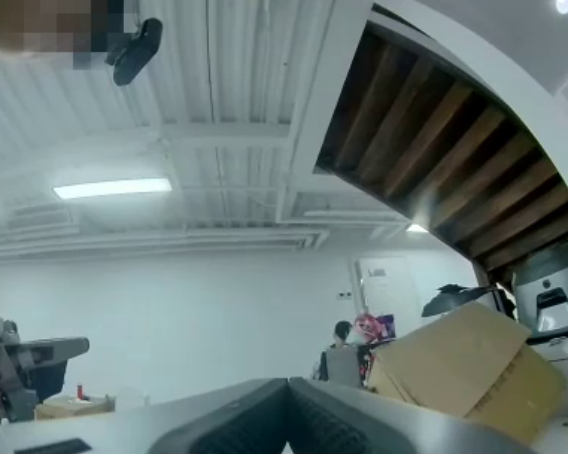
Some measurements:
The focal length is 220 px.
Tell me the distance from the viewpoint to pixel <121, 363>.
Around 2.13 metres.
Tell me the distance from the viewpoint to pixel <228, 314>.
Around 2.66 metres.
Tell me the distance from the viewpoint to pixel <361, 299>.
Around 2.96 metres.
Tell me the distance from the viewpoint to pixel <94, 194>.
Around 1.80 metres.
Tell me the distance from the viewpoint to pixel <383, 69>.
Around 1.32 metres.
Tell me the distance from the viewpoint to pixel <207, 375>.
Around 2.23 metres.
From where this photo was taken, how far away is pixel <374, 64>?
Around 1.39 metres.
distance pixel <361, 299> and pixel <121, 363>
Around 3.33 metres.
